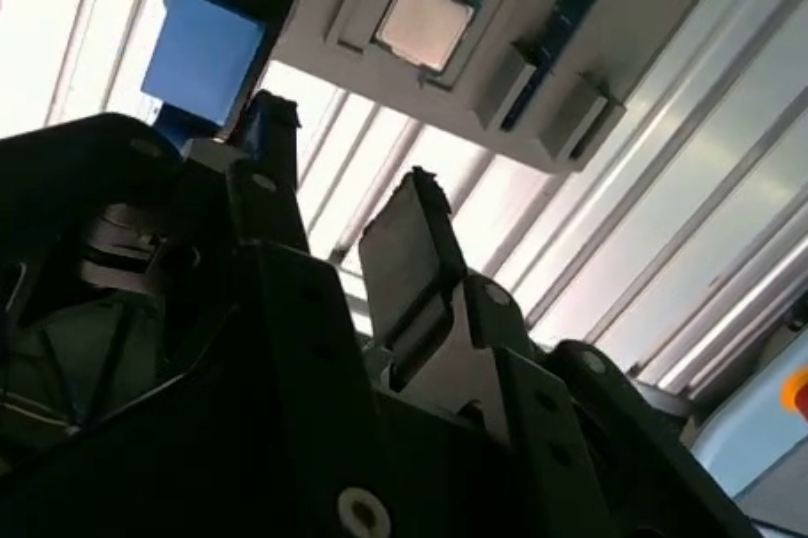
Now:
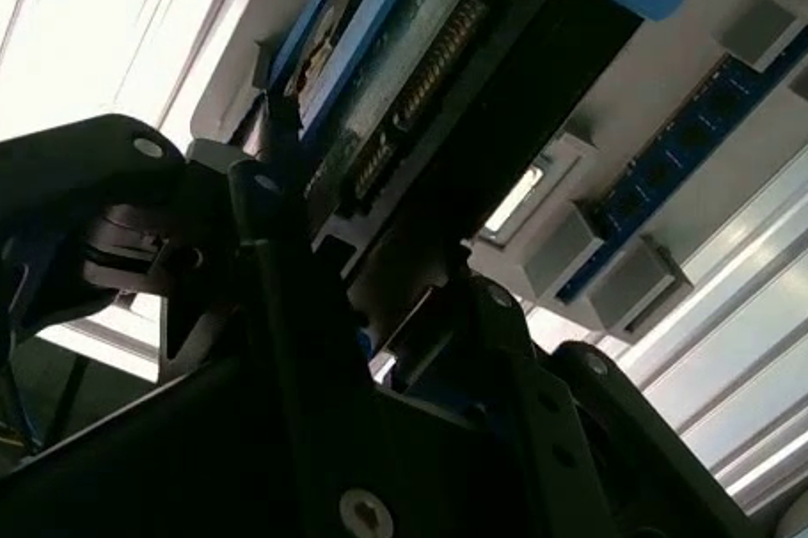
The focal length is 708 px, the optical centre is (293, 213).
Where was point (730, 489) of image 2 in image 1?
[708, 336]
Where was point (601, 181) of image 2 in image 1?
[534, 20]
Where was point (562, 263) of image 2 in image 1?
[502, 95]
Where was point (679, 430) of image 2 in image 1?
[649, 276]
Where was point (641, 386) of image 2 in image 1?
[607, 232]
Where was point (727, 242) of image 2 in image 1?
[663, 76]
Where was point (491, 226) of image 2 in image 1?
[435, 66]
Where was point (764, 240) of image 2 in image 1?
[697, 71]
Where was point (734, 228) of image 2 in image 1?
[667, 61]
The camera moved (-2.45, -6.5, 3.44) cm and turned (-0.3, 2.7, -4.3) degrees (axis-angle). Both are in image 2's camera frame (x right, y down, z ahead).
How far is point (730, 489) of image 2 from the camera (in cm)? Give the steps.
In image 1: (708, 336)
Lens distortion: small
Without the rotation = (708, 336) rotated by (0.3, -2.7, 4.3) degrees = (654, 358)
Disparity in y = 358 − 489 = -131 px
Pixels from centre = 358 − 213 = 145 px
Depth = (focal length × move down − pixels from centre × move ahead) / disparity = (708 × (-6.5) − 145 × 3.44) / (-131) = (-4602 − 498.8) / (-131) = -5100.8 / (-131) = 38.9 cm
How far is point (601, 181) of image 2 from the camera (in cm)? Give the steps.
In image 1: (534, 20)
Lens distortion: small
Without the rotation = (534, 20) rotated by (0.3, -2.7, 4.3) degrees = (511, 36)
Disparity in y = 36 − 181 = -145 px
Pixels from centre = 36 − 213 = -177 px
Depth = (focal length × move down − pixels from centre × move ahead) / disparity = (708 × (-6.5) − (-177) × 3.44) / (-145) = (-4602 − (-608.88)) / (-145) = -3993.12 / (-145) = 27.5 cm
